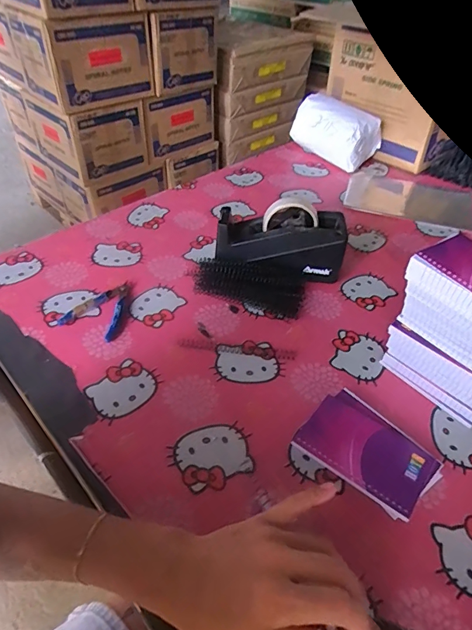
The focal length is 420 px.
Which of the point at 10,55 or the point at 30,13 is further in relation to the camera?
the point at 10,55

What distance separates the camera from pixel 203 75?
2061 mm

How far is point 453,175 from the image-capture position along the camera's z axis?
970 mm

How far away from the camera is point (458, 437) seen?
1.609 ft

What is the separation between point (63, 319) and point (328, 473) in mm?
410

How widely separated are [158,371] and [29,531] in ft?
0.795

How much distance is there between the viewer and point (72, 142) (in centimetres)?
186.1

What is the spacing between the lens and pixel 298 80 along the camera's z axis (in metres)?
2.548

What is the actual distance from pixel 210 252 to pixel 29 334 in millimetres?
318

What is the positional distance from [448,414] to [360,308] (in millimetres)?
202

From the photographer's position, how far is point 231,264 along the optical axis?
66.0cm

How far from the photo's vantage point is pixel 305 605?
258mm

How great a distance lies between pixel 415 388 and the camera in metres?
0.540

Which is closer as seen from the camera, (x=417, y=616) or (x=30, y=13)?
(x=417, y=616)

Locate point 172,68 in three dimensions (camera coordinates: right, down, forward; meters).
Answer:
(-0.292, -1.133, 1.927)

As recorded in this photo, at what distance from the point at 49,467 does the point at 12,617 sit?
0.921m

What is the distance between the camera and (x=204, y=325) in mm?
602

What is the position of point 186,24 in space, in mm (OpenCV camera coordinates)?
(-227, -1321, 1903)

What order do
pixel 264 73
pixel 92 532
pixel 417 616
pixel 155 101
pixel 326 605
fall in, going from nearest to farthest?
pixel 326 605 < pixel 92 532 < pixel 417 616 < pixel 155 101 < pixel 264 73

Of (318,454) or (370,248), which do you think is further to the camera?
(370,248)

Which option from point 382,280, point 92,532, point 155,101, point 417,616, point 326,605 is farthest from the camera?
point 155,101

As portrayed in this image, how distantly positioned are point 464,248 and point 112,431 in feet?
1.475

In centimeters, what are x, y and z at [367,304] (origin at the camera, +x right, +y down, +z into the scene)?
(20.6, -1.7, 65.6)
